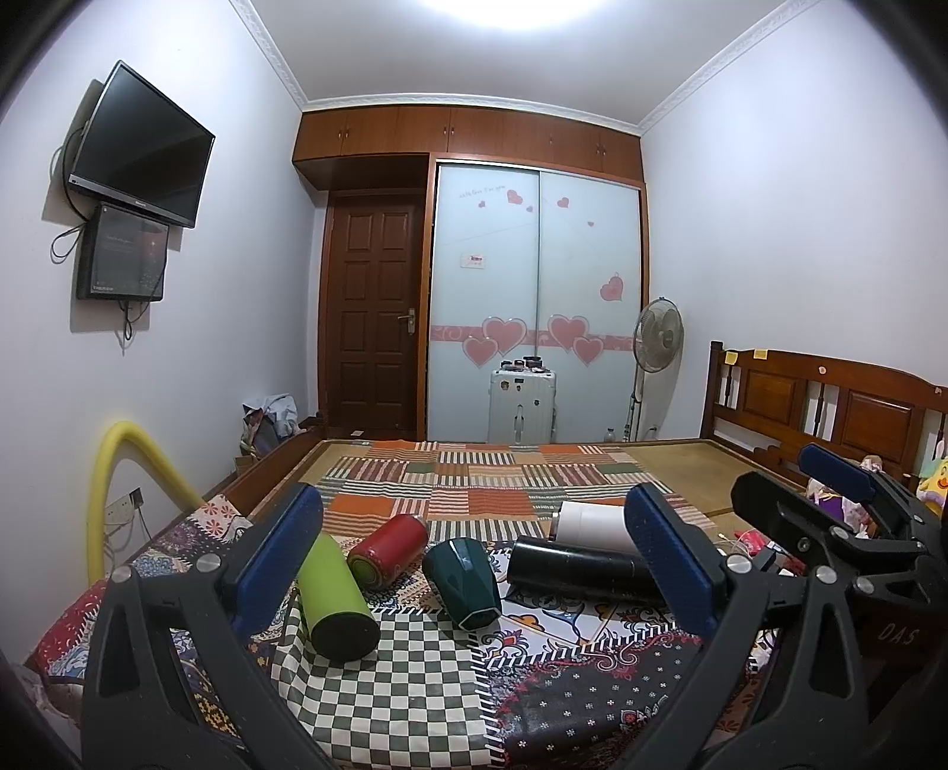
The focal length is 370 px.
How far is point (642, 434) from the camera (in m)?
2.310
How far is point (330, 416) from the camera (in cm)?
291.6
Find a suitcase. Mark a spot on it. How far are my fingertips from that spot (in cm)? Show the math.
Where the fingertips would meet: pixel (473, 476), depth ~ 13.1 cm
Suitcase: pixel (521, 406), depth ~ 199.5 cm
Forward = object depth - fingertip depth = 199.5 - 13.1 = 186.4 cm
Right of the fingertips ~ 26.0 cm
Down from the fingertips ~ 9.8 cm
Total distance = sqrt(forward**2 + right**2 + down**2) = sqrt(186.4**2 + 26.0**2 + 9.8**2) = 188.5 cm
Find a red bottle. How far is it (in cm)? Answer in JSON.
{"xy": [387, 550], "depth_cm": 37.7}
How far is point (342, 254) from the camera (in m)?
2.755
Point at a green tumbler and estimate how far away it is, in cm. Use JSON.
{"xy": [335, 592], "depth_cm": 27.6}
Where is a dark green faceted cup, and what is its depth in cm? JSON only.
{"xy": [463, 580], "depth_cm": 31.9}
